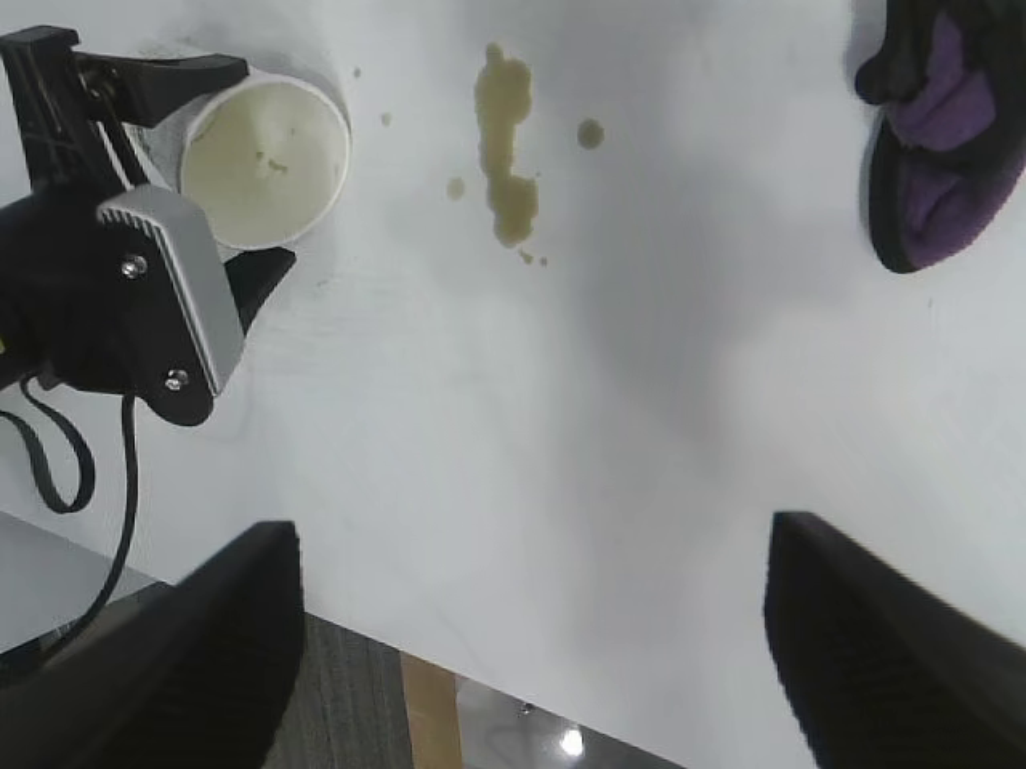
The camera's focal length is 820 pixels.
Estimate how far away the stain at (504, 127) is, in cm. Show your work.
Actual size ≈ 8.5 cm
Endpoints: (500, 46), (512, 248)
Size in pixels = √((512 - 500)² + (248 - 46)²) = 202 px
Distance from the camera = focal length · actual size / size in pixels = 820 · 8.5 / 202 = 34.5 cm
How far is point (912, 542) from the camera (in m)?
0.296
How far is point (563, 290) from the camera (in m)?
0.359
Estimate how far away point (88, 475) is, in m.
0.635
